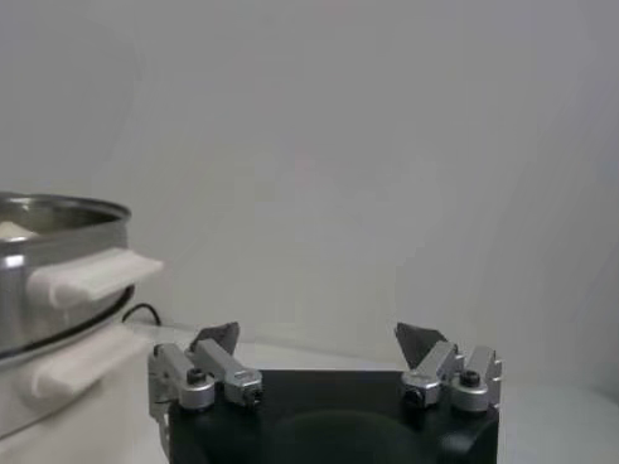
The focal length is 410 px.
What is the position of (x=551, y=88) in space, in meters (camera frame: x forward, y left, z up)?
(0.500, -0.291, 0.172)

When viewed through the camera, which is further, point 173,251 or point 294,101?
point 173,251

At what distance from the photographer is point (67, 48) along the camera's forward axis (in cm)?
62.4

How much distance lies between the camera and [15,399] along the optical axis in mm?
254

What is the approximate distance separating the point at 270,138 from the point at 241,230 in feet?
0.460

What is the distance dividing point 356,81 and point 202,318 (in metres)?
0.419

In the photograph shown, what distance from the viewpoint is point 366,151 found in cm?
55.6

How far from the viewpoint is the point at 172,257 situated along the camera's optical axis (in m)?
0.640

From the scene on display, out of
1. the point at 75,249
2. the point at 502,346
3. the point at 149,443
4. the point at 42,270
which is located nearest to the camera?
the point at 42,270

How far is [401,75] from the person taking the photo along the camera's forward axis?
1.742ft

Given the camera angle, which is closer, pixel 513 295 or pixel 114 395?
pixel 114 395

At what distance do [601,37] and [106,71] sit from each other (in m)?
0.660

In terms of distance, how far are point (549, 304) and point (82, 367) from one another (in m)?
0.540

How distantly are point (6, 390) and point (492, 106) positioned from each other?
55.4cm

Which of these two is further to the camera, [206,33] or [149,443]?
[206,33]

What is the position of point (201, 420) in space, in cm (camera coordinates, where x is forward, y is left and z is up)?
(13.5, 3.6, -6.2)

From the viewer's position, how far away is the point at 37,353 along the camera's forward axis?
25.5 centimetres

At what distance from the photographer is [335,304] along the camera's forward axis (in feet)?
1.972

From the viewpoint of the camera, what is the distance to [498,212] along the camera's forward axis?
536mm

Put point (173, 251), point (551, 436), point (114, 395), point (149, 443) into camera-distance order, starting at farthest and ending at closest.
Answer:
point (173, 251) > point (551, 436) > point (149, 443) > point (114, 395)

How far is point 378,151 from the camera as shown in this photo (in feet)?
1.812

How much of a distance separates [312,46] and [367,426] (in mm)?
519

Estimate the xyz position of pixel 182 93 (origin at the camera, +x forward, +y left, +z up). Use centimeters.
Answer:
(59.8, 18.6, 20.2)
